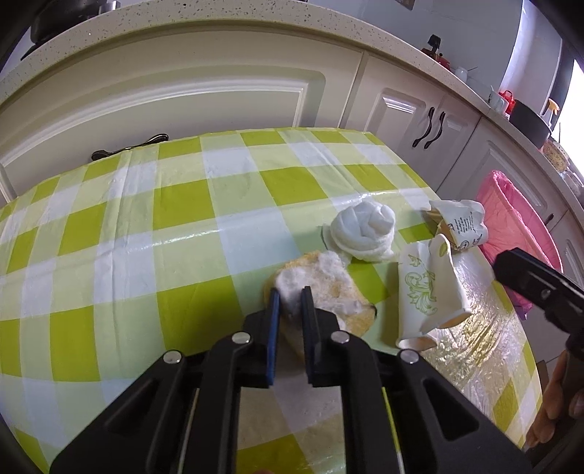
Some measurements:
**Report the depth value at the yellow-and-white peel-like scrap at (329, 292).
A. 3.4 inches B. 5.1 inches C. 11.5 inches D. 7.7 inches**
B

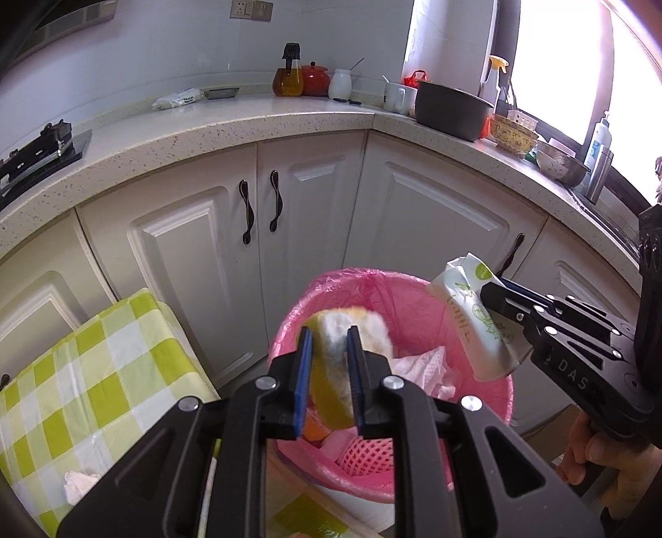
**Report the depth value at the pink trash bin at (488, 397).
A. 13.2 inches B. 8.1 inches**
B

